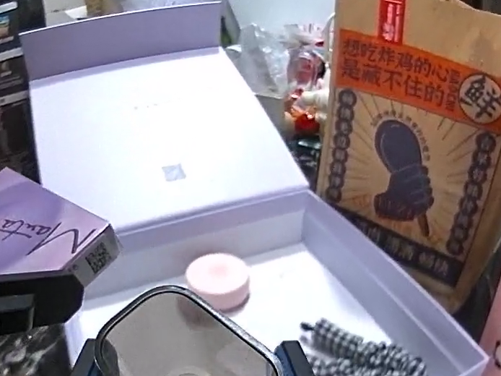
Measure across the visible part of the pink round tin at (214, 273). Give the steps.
Real size: about 5.4 cm
Opposite edges: (196, 258), (247, 299)
Apparent size = sqrt((247 - 196)^2 + (299 - 258)^2) = 65 px
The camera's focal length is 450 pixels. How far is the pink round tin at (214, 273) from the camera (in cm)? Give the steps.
Distance = focal length * real size / apparent size = 450 * 5.4 / 65 = 37.4 cm
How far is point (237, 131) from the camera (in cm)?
41.0
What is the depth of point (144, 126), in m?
0.407
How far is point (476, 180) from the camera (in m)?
0.262
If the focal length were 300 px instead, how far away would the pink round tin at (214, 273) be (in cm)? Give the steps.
Distance = focal length * real size / apparent size = 300 * 5.4 / 65 = 24.9 cm
